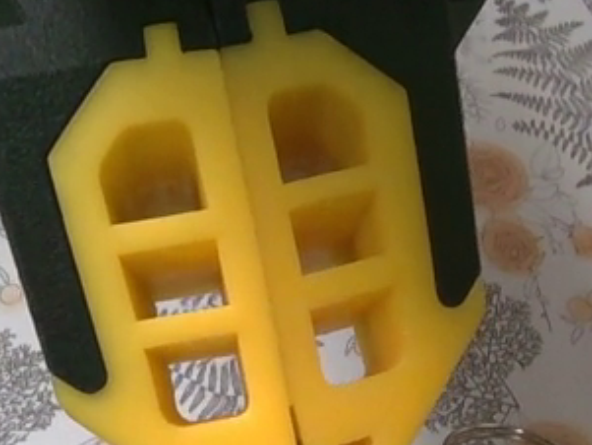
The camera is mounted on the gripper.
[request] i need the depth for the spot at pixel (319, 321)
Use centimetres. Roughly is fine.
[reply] 9
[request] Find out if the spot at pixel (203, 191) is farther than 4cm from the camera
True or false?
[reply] True
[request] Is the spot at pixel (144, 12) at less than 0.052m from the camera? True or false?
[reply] False
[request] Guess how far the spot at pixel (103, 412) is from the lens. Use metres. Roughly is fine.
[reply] 0.09
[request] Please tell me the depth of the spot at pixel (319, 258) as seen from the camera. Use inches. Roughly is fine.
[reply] 4
